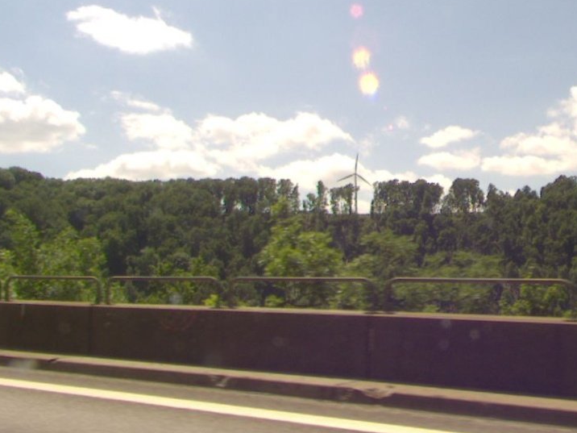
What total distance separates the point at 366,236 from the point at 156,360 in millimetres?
5933

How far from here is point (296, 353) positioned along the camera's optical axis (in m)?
9.59

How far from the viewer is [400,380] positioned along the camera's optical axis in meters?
8.60

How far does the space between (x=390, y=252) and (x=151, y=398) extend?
25.0ft

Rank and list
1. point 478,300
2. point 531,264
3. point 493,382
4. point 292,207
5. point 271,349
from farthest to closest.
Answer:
point 531,264
point 292,207
point 478,300
point 271,349
point 493,382

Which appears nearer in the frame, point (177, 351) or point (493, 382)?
point (493, 382)

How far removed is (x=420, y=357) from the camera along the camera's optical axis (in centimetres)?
842

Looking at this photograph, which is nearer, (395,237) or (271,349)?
(271,349)

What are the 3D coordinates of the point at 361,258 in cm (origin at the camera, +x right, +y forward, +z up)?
(159, 1703, -87)

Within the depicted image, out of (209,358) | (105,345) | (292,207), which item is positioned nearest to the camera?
(209,358)

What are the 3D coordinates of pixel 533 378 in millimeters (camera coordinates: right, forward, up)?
(2422, 7522, -1540)

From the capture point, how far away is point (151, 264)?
27639 mm

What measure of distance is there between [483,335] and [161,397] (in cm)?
359

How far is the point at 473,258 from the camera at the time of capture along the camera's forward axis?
52.7ft

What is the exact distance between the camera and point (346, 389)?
8.31 m

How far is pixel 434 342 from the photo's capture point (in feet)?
27.4

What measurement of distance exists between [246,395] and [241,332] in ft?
4.62

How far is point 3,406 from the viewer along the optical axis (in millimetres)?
8826

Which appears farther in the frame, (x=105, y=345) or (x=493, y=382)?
(x=105, y=345)

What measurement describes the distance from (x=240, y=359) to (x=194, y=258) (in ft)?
59.4

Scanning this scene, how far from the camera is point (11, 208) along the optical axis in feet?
70.1

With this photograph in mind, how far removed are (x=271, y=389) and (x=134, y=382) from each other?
6.75 ft

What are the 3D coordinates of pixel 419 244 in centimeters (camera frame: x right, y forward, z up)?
(262, 1558, -54)
